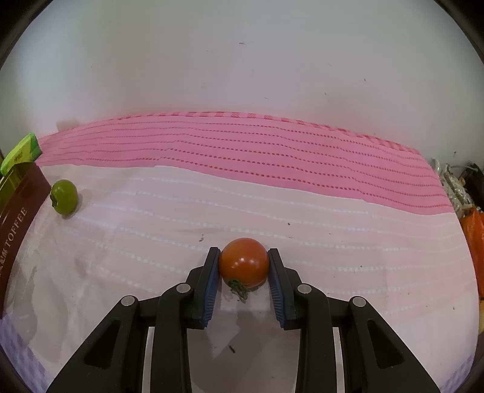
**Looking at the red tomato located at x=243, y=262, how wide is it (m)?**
0.032 m

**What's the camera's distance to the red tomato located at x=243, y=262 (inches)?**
4.0 in

